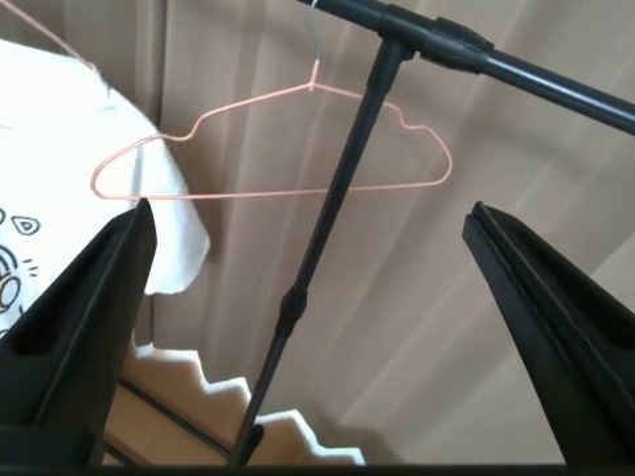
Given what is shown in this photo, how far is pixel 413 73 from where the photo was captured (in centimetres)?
61.3

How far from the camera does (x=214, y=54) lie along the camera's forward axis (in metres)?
0.71

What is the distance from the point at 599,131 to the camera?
56.3 centimetres

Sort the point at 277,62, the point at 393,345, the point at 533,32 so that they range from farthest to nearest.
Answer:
the point at 393,345 → the point at 277,62 → the point at 533,32

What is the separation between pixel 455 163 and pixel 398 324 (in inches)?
14.28

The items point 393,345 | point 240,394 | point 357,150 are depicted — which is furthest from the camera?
point 240,394

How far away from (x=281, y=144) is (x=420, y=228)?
0.29 metres

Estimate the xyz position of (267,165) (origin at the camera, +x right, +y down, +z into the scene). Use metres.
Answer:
(-0.097, -0.138, 0.808)

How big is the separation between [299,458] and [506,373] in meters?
0.69

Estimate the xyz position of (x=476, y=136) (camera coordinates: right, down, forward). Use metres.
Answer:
(0.221, -0.143, 0.623)

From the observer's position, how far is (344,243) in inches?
33.26

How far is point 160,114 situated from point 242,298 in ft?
1.59

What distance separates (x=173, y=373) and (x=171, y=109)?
33.92 inches

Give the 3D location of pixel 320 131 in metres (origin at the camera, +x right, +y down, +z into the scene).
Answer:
(0.002, -0.187, 0.752)

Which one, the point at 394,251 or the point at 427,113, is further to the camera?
the point at 394,251

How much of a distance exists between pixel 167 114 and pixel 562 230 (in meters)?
0.70

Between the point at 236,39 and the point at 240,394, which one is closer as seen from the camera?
the point at 236,39

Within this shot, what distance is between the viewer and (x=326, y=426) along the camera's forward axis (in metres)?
1.21

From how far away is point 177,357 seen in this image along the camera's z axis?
4.416ft

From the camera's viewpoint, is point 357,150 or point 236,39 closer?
point 357,150

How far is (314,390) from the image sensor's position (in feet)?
3.81

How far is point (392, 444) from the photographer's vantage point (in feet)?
3.69

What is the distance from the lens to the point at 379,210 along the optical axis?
2.561 ft
